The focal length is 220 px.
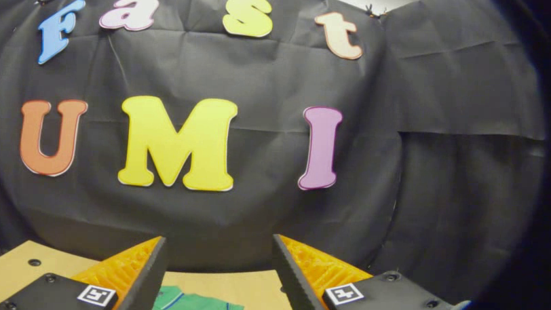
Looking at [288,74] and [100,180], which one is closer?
[100,180]

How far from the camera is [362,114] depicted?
85.9 centimetres

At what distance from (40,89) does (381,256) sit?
1.535 m

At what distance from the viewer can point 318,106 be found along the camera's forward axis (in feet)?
2.554

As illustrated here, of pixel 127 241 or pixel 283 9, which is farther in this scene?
pixel 283 9

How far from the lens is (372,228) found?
0.853 meters

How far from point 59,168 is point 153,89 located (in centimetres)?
42.5

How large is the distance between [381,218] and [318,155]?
472 millimetres

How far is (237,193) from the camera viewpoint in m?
0.666

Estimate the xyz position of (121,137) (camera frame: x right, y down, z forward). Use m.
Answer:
(-0.444, -0.059, 0.522)

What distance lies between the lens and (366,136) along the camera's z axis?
0.858 m

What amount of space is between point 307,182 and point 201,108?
448mm

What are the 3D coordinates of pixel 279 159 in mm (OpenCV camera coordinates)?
(13, 15, 714)

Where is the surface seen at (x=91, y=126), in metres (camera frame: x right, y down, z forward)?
(-0.529, -0.096, 0.468)

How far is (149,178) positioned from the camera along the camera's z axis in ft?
1.837

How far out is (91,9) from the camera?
40.7cm

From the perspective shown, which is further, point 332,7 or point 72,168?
point 332,7

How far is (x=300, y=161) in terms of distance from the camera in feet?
2.423

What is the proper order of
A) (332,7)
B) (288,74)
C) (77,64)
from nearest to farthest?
1. (77,64)
2. (288,74)
3. (332,7)

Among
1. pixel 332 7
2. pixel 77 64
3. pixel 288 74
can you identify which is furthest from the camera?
pixel 332 7

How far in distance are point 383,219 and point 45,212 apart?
1.319m

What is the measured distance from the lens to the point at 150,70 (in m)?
0.560

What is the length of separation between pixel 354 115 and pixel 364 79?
216 millimetres
